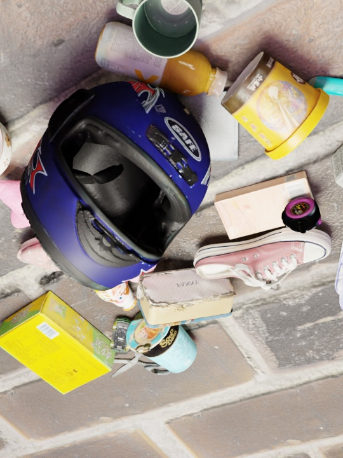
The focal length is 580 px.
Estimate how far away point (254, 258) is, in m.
0.967
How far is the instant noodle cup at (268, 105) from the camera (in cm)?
83.2
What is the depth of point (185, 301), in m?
1.029
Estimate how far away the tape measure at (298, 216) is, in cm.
93.8
